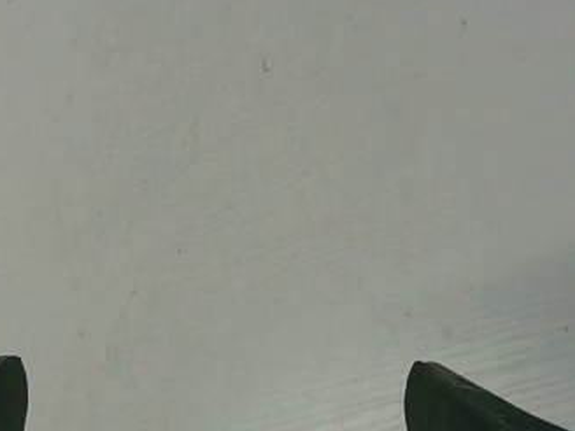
Input: Is pixel (460, 77) in front of pixel (190, 77), as seen from the camera?
A. Yes
B. No
Output: A.
Input: the depth at pixel (325, 149)?
A. 37 centimetres
B. 20 centimetres
Output: A.
Input: I'd like the distance from the camera to pixel (316, 321).
A. 34 centimetres
B. 69 centimetres
C. 17 centimetres
Output: A.
Input: Taking 70 centimetres as the threshold, is pixel (511, 216) beyond it from the camera?
A. No
B. Yes
Output: A.
Input: distance camera pixel (402, 249)
A. 34 centimetres
B. 23 centimetres
Output: A.
Input: What is the distance between pixel (325, 149) and pixel (316, 321), measured point to point?
A. 5 centimetres
B. 9 centimetres
Output: B.
Input: What's the range from the camera to pixel (314, 60)?
A. 70 centimetres
B. 40 centimetres
Output: B.
